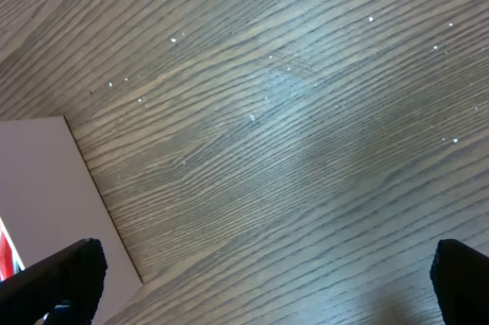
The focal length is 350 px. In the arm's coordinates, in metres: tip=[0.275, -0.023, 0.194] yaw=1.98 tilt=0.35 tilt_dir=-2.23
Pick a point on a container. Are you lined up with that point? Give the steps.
Container: at (33, 187)
Where the gripper would land: (307, 145)
Error right in the picture ≈ -0.214 m
Error up in the picture ≈ -0.030 m
Picture right, in the arm's axes = (cos(yaw), sin(yaw)) = (cos(1.98), sin(1.98)) = (-0.398, 0.917)
Picture up, in the arm's axes = (-sin(yaw), cos(yaw)) = (-0.917, -0.398)
Move = error right × picture right + error up × picture up = -0.214 × (-0.398, 0.917) + (-0.030) × (-0.917, -0.398) = (0.113, -0.184) m
Goal = tip + move = (0.275, -0.023) + (0.113, -0.184) = (0.388, -0.207) m
Length of the move = √(0.113² + (-0.184)²) = 0.216 m
Lined up (within 0.02 m)? 0.216 ≥ 0.02, so no
